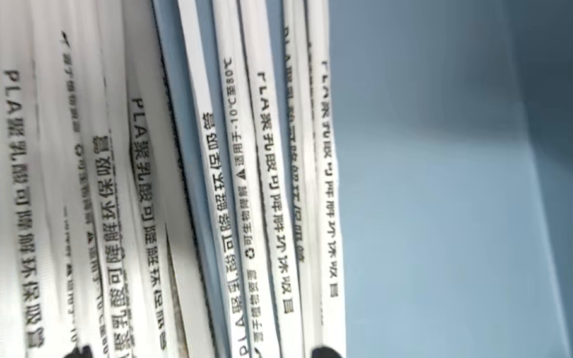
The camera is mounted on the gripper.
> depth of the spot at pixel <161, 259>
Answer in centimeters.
16.1 cm
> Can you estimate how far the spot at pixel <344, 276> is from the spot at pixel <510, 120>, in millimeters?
110 mm
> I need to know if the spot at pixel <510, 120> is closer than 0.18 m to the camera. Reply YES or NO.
NO
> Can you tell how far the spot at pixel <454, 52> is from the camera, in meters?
0.211 m
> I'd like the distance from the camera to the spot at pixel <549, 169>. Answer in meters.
0.230 m
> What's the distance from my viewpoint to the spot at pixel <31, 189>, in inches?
5.3 in
